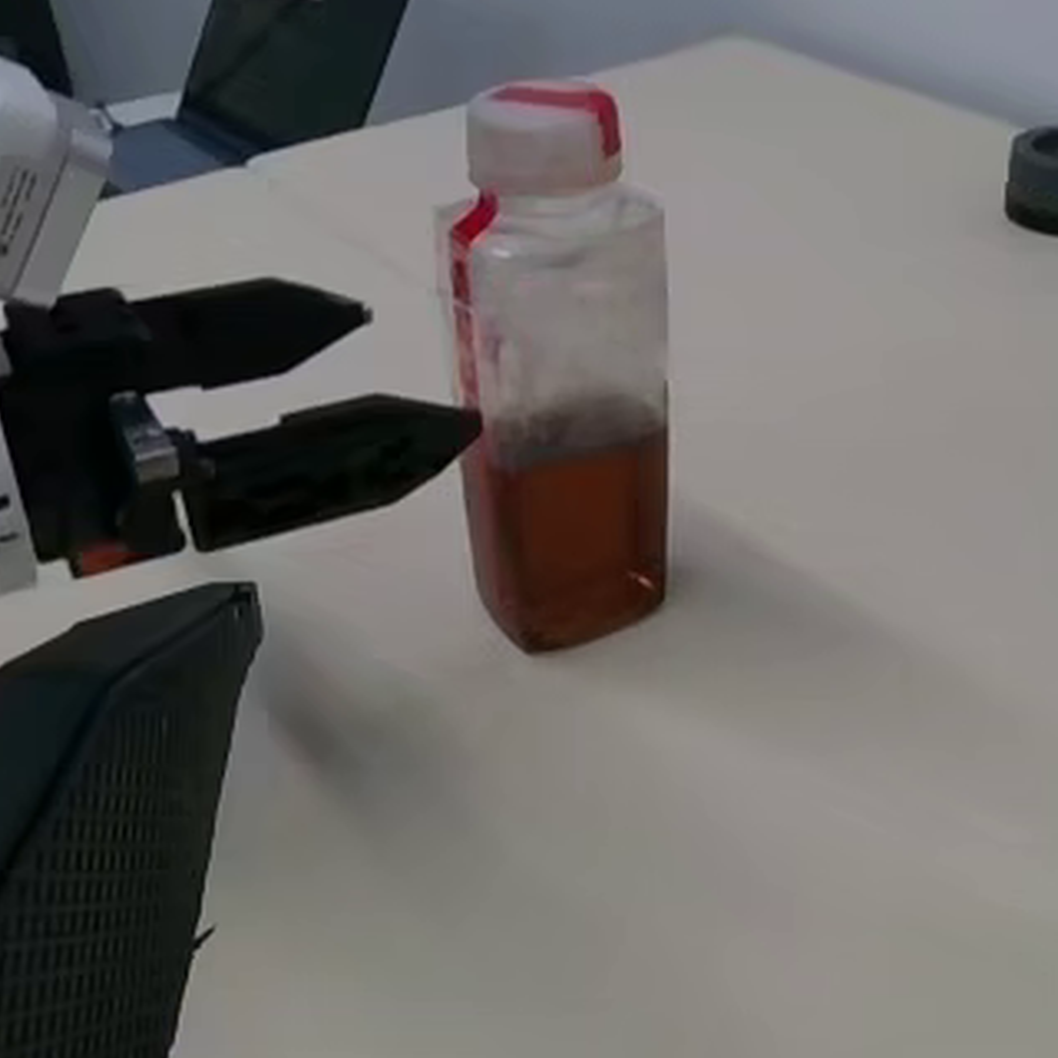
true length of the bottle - 6 inches
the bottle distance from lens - 12 inches
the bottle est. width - 2 inches
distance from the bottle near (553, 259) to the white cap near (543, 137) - 1 inch
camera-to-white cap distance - 12 inches
